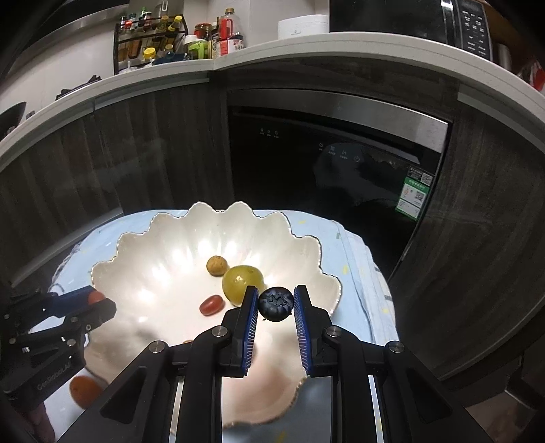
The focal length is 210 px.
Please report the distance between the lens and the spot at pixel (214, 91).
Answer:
0.533 meters
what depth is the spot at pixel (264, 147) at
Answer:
0.521 meters
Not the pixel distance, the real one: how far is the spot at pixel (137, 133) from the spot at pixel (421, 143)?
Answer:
0.662 meters
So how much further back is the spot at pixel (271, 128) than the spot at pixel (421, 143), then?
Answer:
0.231 meters
